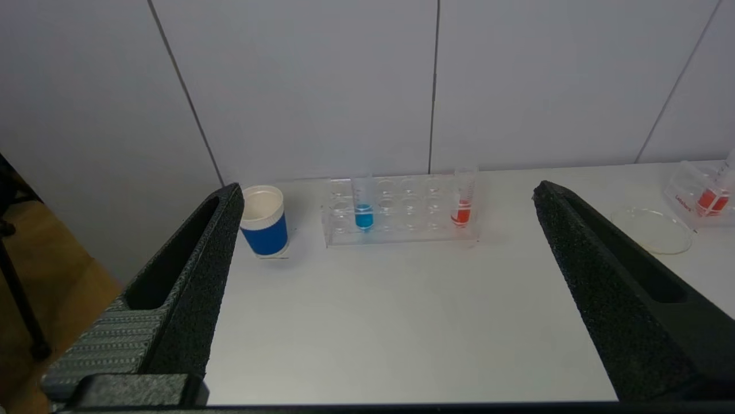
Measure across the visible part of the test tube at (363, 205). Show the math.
Real size ≈ 8.4 cm
Edge pixels: (361, 177), (366, 230)
Size in pixels = √((366 - 361)² + (230 - 177)²) = 53 px
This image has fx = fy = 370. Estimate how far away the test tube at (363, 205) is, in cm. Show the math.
Distance from the camera = focal length · real size / size in pixels = 370 · 8.4 / 53 = 58.6 cm
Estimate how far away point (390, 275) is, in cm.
53.5
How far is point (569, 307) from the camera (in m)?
0.475
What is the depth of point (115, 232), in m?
0.899
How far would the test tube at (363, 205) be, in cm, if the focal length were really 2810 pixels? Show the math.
Distance from the camera = focal length · real size / size in pixels = 2810 · 8.4 / 53 = 445.4 cm
